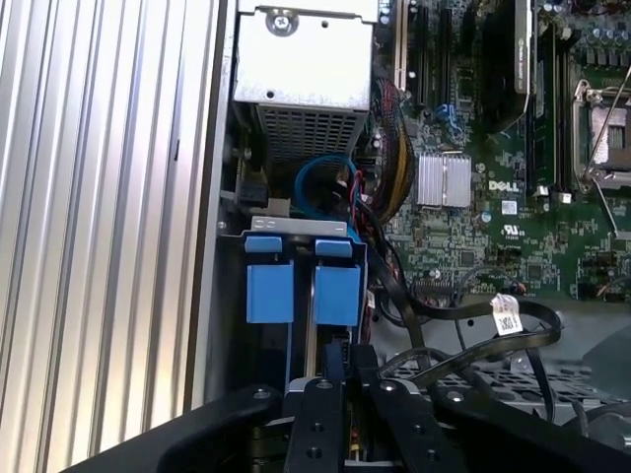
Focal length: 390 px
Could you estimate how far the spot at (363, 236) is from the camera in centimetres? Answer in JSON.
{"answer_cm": 24.1}

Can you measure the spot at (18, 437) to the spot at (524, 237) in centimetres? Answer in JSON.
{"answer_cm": 44.3}

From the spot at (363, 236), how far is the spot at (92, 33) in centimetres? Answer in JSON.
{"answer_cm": 31.1}

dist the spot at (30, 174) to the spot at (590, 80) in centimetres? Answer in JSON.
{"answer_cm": 49.2}

